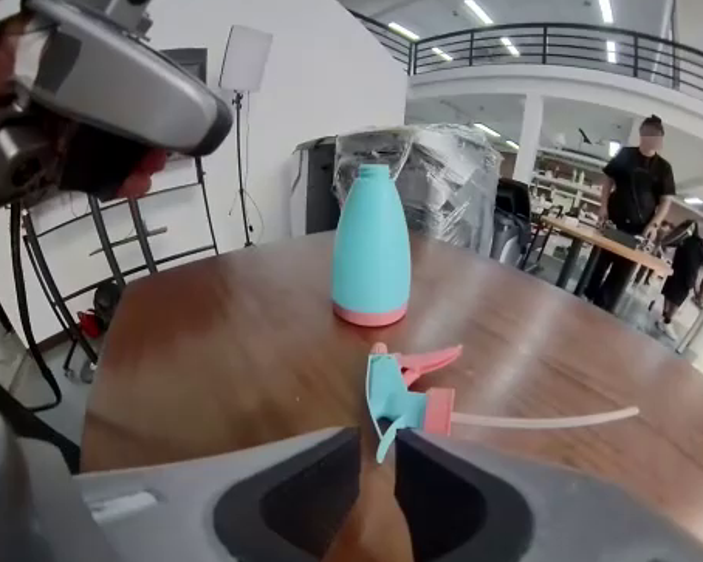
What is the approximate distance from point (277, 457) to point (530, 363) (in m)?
0.214

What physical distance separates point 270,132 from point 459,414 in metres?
1.997

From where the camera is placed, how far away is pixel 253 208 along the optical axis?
5.592 ft

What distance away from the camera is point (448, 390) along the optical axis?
120mm

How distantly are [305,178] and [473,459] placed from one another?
5.509 ft

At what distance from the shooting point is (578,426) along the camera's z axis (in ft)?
0.342

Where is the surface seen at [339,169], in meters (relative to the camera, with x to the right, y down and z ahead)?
(-0.050, -0.433, 0.885)

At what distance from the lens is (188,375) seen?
0.530 feet

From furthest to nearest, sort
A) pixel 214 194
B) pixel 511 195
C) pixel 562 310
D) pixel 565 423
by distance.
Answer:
1. pixel 214 194
2. pixel 511 195
3. pixel 562 310
4. pixel 565 423

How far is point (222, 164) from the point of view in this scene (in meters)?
1.448

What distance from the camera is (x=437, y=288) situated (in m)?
0.288

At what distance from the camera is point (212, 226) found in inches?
60.73

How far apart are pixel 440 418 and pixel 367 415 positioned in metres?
0.047

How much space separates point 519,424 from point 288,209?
2.011m

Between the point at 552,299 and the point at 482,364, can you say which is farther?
the point at 552,299

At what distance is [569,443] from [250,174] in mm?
1955

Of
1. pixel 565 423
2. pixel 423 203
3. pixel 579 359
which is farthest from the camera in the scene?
pixel 423 203

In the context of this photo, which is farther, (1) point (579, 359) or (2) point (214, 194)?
(2) point (214, 194)

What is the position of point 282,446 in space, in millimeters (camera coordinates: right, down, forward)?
(-26, 57, 70)

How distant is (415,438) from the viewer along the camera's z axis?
8.2cm

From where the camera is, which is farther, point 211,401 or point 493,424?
point 211,401

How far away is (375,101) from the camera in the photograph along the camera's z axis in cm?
205.9

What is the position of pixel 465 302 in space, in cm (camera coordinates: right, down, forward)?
(13.6, 2.4, 25.8)
